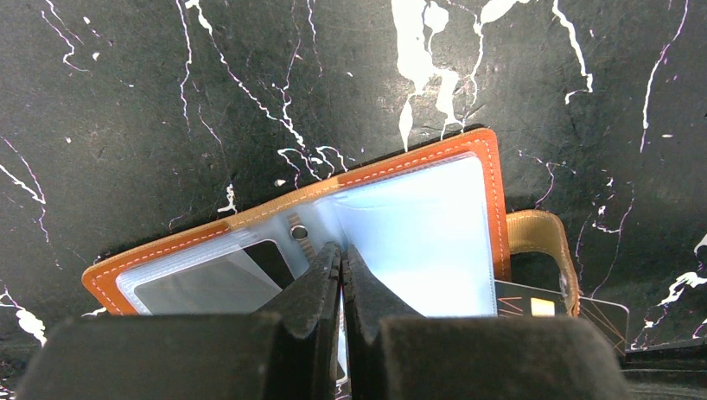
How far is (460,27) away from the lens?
11.7 cm

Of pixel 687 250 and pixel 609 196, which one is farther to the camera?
pixel 687 250

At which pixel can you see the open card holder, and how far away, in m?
(419, 227), 0.145 m

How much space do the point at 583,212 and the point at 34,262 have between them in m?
0.220

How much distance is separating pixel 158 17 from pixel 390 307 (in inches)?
3.95

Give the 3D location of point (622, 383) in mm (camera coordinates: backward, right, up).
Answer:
(-31, 22, -15)

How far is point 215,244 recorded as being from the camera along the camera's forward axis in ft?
0.456

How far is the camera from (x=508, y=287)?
0.163 metres

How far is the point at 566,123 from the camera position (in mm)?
138

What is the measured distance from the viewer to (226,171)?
12.9cm

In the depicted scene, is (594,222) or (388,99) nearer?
(388,99)

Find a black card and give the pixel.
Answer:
(591, 313)

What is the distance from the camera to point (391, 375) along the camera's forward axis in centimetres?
3.1

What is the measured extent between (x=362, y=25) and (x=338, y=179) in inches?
2.00

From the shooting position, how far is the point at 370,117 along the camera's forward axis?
12.7 cm

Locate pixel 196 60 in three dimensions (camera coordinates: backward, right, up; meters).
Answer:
(-0.111, -0.047, 0.042)

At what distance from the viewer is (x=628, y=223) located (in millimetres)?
167

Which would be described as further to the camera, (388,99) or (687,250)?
(687,250)

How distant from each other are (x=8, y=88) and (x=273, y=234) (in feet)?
0.298
